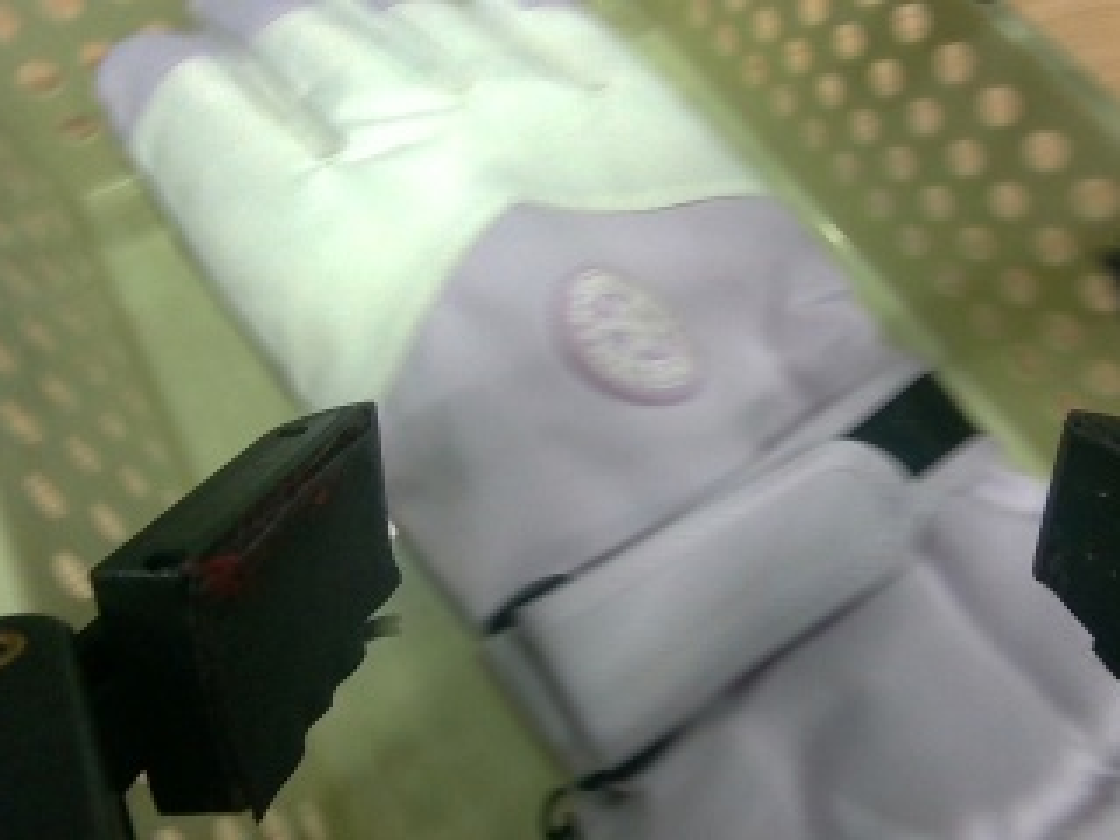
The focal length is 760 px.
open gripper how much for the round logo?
3.0 cm
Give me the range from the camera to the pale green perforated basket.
18.5 cm
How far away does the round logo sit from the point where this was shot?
13.5 cm
